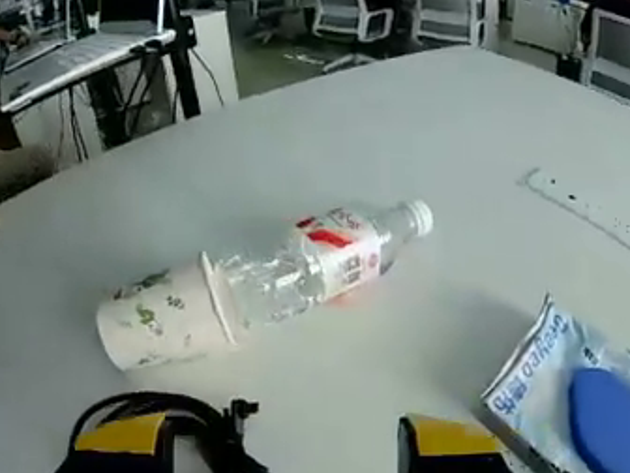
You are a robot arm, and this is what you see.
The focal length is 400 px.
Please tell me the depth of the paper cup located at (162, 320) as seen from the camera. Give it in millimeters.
approx. 230 mm
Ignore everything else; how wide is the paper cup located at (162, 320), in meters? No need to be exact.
approx. 0.06 m
